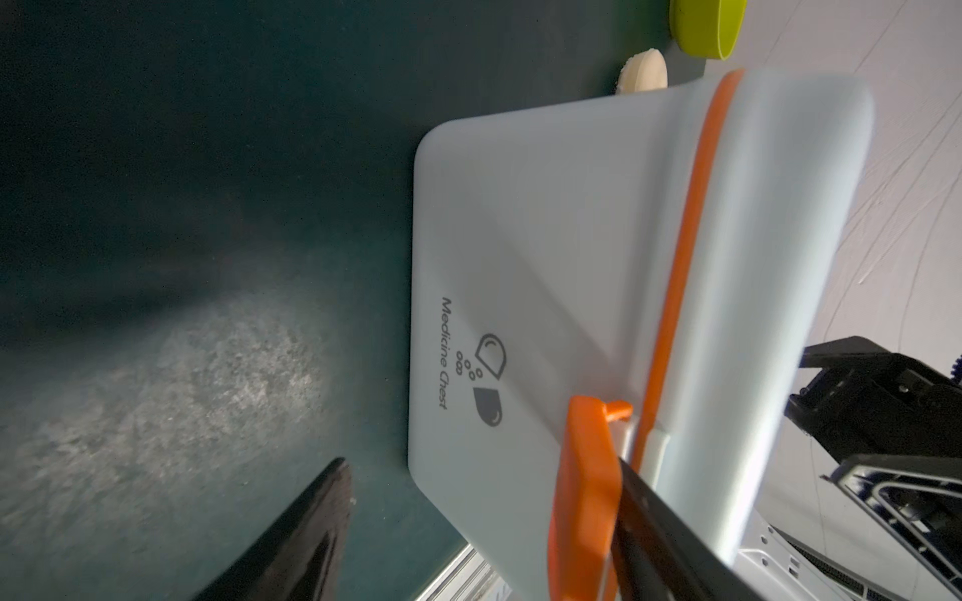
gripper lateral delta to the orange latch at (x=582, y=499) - 25 mm right
